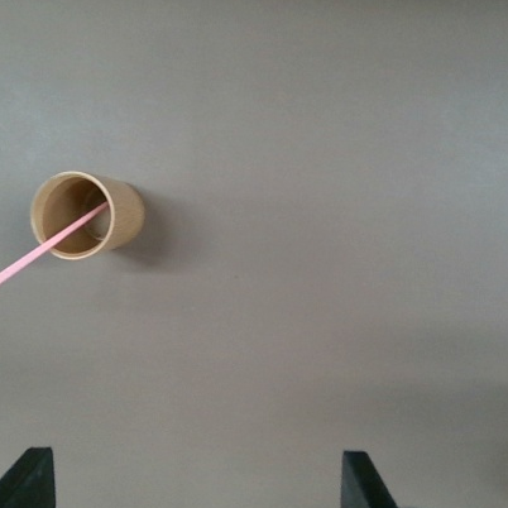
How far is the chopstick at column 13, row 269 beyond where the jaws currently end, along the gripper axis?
Approximately 0.272 m.
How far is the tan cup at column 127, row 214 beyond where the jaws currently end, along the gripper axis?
Approximately 0.353 m.
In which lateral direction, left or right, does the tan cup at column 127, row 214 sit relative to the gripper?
That's left.
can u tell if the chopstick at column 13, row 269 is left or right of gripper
Confirmed: left.
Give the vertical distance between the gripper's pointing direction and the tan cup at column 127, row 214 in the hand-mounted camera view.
Target offset 0.091 m up.
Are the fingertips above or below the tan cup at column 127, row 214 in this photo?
The fingertips appear below the tan cup at column 127, row 214 in the photo.
